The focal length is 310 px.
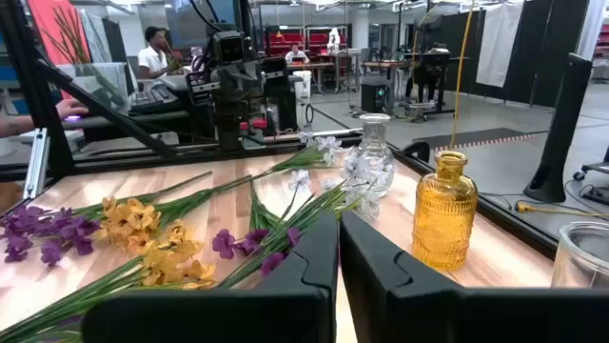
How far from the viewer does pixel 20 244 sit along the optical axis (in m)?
0.39

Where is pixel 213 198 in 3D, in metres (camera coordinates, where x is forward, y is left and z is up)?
(0.506, 0.156, -0.043)

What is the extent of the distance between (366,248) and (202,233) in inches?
14.84

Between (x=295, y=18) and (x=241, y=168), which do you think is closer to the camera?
(x=241, y=168)

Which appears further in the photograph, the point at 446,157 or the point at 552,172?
the point at 552,172

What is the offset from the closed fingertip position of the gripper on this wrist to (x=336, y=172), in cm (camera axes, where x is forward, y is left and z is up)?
(48.1, -4.3, 1.7)

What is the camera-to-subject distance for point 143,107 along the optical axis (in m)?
0.99

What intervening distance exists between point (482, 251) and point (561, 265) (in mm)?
209

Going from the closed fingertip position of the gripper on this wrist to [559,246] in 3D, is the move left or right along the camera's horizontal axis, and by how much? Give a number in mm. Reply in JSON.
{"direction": "right", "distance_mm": 131}

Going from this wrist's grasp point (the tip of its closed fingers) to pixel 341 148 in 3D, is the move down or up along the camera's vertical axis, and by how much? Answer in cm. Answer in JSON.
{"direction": "up", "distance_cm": 7.8}

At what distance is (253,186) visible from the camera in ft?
1.78

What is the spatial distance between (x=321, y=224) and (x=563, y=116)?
269.2 centimetres

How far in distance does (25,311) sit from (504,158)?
3.32 metres

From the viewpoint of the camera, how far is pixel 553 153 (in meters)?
2.19

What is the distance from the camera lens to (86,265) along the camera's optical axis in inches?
14.03

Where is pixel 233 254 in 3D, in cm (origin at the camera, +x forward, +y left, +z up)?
(36.8, 9.0, -9.9)

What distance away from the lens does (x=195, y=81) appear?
54.1cm

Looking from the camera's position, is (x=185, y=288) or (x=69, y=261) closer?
(x=185, y=288)

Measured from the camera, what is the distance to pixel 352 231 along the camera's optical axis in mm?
87

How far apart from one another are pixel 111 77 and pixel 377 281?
1302 mm

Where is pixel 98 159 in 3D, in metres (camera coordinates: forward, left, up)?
(0.685, 0.473, 0.029)

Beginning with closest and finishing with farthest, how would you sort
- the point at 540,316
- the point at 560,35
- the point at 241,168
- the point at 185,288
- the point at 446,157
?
the point at 540,316
the point at 185,288
the point at 446,157
the point at 241,168
the point at 560,35

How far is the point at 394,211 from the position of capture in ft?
1.47

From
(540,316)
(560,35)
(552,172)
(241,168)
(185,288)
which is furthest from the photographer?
(560,35)

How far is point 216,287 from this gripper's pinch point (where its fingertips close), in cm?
21.8

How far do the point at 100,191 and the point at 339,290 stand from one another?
46.6cm

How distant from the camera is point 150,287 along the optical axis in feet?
0.94
